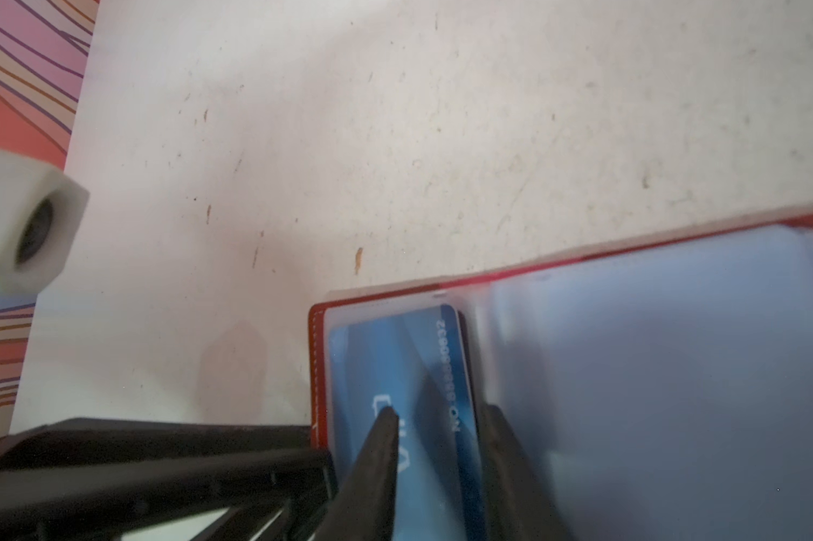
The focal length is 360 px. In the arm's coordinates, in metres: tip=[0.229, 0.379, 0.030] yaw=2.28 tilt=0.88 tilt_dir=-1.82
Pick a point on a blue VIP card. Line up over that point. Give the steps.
Blue VIP card: at (395, 358)
Where the gripper would land: (444, 418)
Gap right in the image: about -0.017 m
Gap up in the image: about 0.014 m
Image right, in the arm's axes = (cos(yaw), sin(yaw)) = (cos(2.28), sin(2.28)) = (-0.651, 0.759)
Image up, in the arm's axes = (-sin(yaw), cos(yaw)) = (-0.759, -0.651)
Move = gap right * image right + gap up * image up = -0.017 * (-0.651, 0.759) + 0.014 * (-0.759, -0.651) = (0.000, -0.022) m
Goal = tip + move = (0.229, 0.379) + (0.000, -0.022) = (0.229, 0.357) m
Length of the move = sqrt(0.000^2 + (-0.022)^2) = 0.022 m
Lined up before the move (within 0.02 m)? 0.022 >= 0.02, so no
